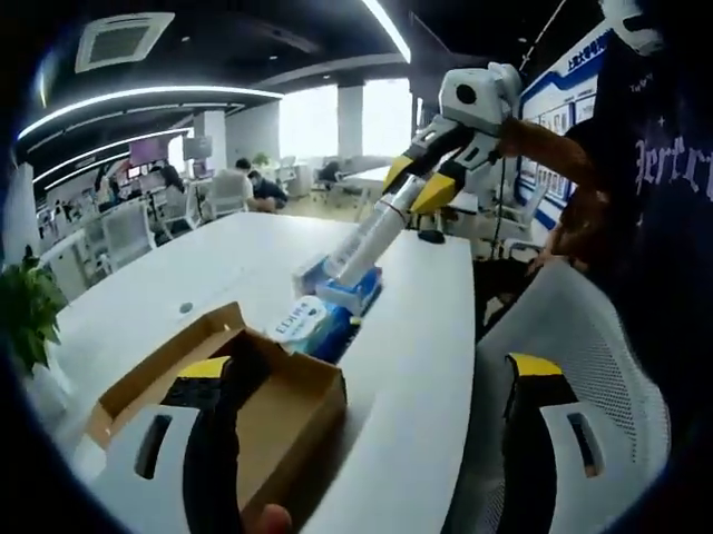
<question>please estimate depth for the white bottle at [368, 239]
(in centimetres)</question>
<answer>19.9</answer>
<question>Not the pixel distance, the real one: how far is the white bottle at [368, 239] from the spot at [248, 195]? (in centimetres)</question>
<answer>291.6</answer>
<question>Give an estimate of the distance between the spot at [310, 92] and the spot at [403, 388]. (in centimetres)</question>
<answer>606.5</answer>
